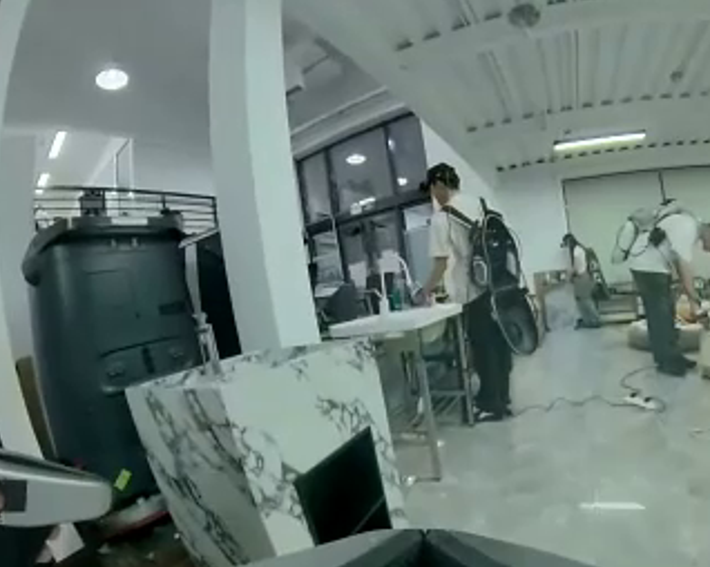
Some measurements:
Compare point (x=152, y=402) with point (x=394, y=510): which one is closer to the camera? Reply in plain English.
In the depth comparison of point (x=152, y=402) and point (x=394, y=510), the closer one is point (x=152, y=402).
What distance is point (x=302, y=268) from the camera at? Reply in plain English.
Point (x=302, y=268) sits 133.9 centimetres from the camera.
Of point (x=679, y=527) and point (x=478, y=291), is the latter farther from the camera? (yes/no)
yes
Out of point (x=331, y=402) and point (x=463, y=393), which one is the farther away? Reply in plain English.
Measured from the camera, the farther of point (x=331, y=402) and point (x=463, y=393) is point (x=463, y=393).
